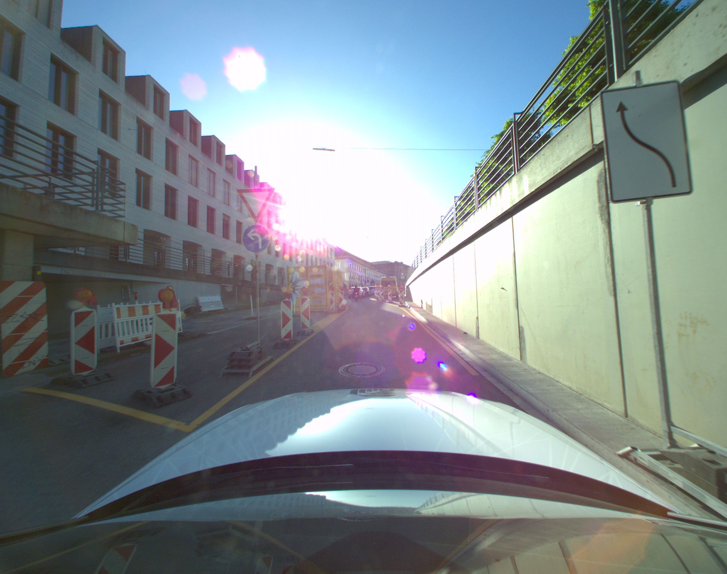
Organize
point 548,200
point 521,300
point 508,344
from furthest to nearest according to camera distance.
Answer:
point 508,344 > point 521,300 > point 548,200

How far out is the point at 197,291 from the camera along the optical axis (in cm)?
1665

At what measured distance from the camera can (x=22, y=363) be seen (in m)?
4.74

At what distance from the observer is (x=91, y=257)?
10.5 meters

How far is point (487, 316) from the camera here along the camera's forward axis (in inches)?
246

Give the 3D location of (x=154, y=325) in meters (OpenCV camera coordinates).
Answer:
(-2.93, 0.54, 3.73)

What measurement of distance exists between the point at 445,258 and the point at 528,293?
5547 mm

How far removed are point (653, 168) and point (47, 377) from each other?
8519 mm

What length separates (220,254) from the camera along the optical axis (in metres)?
29.7

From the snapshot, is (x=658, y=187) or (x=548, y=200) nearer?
(x=658, y=187)

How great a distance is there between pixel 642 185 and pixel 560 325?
2112mm

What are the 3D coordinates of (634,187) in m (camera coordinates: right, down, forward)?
(2.14, -0.77, 2.19)

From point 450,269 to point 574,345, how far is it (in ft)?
19.8

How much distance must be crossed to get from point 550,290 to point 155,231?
2490 centimetres

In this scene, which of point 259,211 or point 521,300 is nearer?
point 521,300

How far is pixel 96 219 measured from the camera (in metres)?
5.79

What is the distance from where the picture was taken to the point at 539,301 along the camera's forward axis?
4.23 m

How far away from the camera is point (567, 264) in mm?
3559

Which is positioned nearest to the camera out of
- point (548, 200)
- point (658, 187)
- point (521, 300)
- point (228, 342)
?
point (658, 187)

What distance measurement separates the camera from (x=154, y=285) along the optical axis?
541 inches

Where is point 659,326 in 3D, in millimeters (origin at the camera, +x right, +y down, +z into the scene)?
(2576, 362, 2412)

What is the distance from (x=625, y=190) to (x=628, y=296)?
42.0 inches

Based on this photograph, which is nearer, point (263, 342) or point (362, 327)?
point (263, 342)
